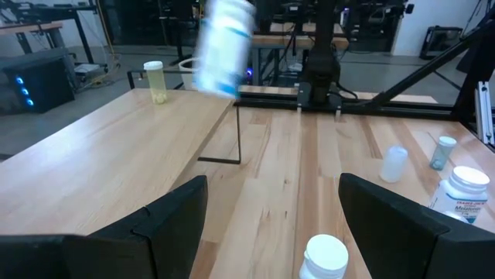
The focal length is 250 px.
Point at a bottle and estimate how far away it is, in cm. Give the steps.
Location: (326, 253)
Edges: (304, 256), (348, 256)
Size in pixels = 348 - 304 = 44 px
Actual size ≈ 4.1 cm
Distance from the camera = focal length · actual size / size in pixels = 250 · 4.1 / 44 = 23.3 cm
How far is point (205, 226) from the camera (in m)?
0.372
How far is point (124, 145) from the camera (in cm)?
28.9
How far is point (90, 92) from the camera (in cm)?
333.6
